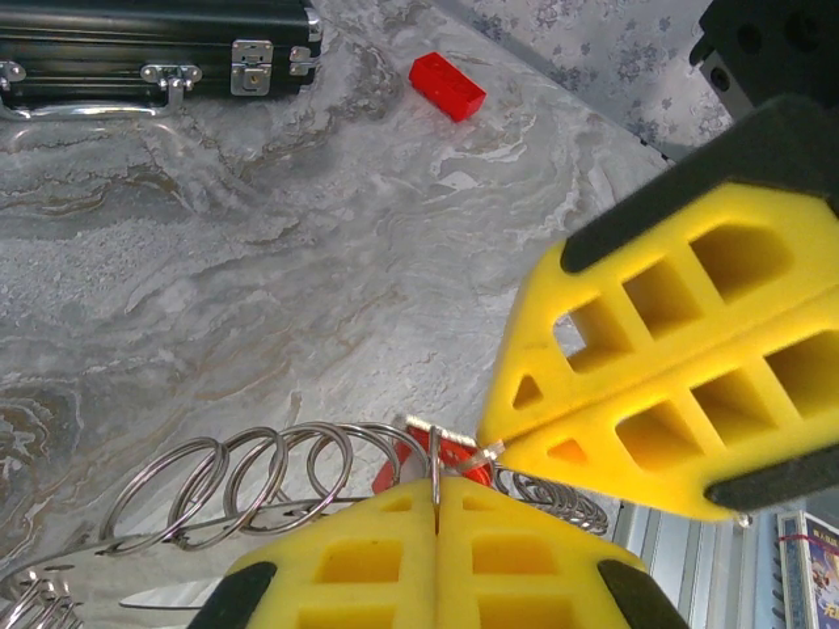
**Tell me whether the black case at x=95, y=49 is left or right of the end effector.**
Left

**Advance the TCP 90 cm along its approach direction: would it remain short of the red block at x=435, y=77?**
Nope

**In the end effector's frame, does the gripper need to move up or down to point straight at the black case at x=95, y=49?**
Up

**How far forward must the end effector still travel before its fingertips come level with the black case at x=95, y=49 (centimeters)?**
26.2 cm

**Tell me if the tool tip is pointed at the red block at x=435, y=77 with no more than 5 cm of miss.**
Nope

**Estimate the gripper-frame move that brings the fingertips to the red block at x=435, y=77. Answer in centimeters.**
Right by 0.2 cm; up by 6.6 cm; forward by 42.7 cm

